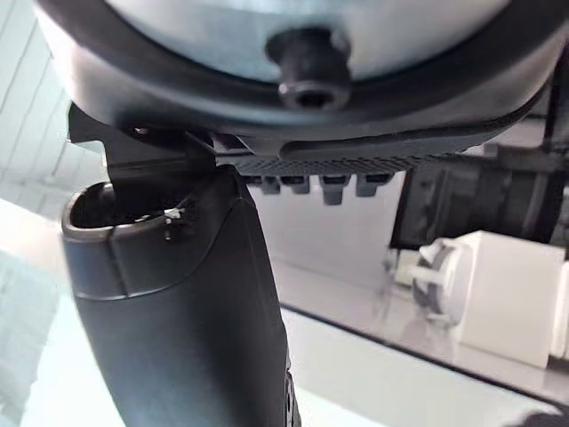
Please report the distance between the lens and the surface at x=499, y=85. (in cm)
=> About 4.6 cm from the camera.
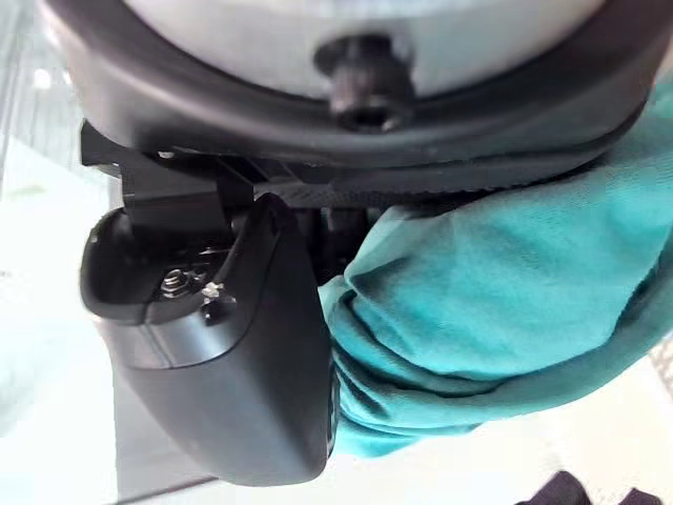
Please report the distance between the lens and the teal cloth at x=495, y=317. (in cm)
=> About 8.2 cm from the camera.
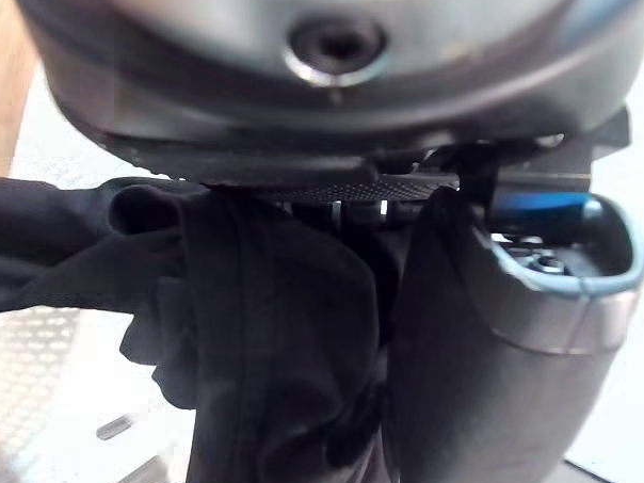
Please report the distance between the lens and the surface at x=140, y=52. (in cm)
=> About 4.4 cm from the camera.
